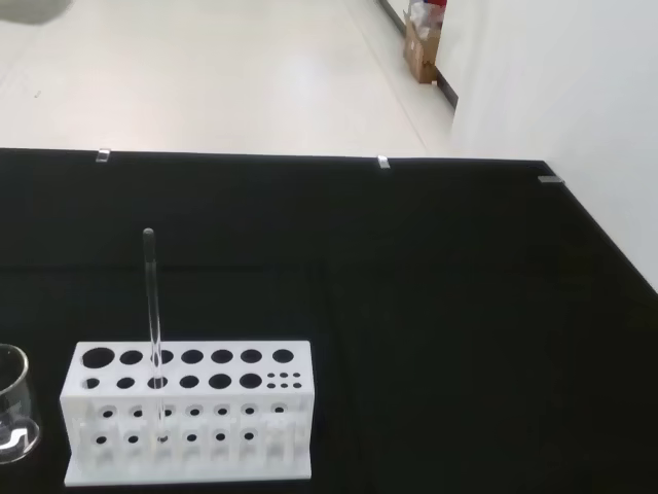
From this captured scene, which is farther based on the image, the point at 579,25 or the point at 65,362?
the point at 579,25

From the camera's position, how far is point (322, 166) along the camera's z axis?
1.143 m

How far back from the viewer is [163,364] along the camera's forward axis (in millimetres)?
606

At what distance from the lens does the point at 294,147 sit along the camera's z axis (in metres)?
2.766

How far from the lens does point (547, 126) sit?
1.258 m

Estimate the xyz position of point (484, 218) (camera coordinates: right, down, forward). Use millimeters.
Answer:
(256, -48, 1050)

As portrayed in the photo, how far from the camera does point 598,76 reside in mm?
1091

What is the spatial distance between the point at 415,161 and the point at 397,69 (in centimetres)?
263.6

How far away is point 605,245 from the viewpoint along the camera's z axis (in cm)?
101.7

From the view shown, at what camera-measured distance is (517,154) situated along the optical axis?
138.3 centimetres

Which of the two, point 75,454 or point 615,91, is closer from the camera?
point 75,454

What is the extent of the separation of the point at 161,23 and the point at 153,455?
3759mm

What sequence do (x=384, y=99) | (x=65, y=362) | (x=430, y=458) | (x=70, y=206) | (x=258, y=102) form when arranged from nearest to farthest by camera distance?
(x=430, y=458)
(x=65, y=362)
(x=70, y=206)
(x=258, y=102)
(x=384, y=99)

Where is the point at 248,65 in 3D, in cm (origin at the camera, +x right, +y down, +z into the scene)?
(-45.8, -100.7, 348.0)

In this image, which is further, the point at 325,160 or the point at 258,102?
the point at 258,102

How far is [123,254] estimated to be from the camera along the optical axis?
0.875m

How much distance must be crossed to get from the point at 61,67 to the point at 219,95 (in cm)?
83.1

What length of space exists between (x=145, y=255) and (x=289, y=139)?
7.693 ft

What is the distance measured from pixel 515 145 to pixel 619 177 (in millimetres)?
378

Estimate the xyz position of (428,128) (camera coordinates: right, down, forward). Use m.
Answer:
(0.477, -0.589, 3.094)

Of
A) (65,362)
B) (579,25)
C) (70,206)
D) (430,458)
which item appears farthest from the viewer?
(579,25)

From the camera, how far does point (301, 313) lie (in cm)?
81.2

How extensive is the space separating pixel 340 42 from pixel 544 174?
300.3 centimetres
